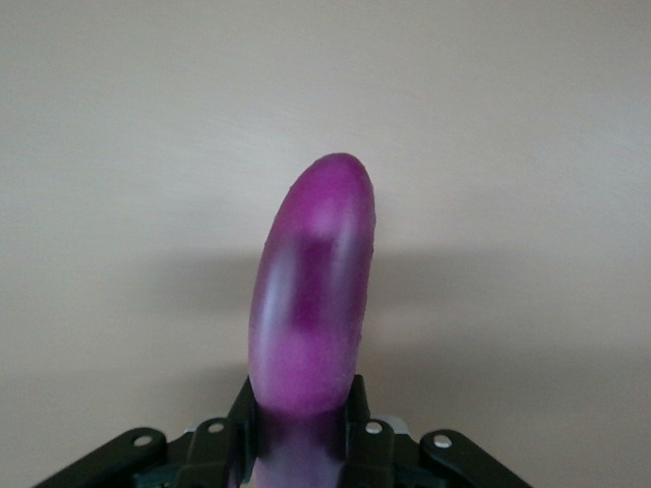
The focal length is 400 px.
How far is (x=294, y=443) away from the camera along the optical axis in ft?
0.41

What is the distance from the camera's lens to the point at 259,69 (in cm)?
19.8

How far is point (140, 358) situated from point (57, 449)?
0.07 metres

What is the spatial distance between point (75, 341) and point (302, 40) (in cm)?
19.2

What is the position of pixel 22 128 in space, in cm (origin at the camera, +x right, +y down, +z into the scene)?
(-15.1, -5.9, 19.3)

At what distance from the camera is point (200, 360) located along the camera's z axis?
205 mm

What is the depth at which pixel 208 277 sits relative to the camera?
0.20m

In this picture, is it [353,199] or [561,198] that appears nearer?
[353,199]

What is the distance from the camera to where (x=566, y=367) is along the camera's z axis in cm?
21.5

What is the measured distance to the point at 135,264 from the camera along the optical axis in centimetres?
20.0

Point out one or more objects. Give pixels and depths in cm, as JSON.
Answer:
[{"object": "eggplant", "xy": [313, 304], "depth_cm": 11.5}]

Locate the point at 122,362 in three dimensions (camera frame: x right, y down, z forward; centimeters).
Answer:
(-10.7, 5.9, 20.3)

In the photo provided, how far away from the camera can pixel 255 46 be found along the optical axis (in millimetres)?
197

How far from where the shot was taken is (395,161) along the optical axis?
0.20m

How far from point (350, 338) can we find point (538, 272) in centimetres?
14.0

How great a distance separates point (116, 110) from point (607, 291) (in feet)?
0.91

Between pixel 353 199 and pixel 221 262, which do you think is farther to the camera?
pixel 221 262
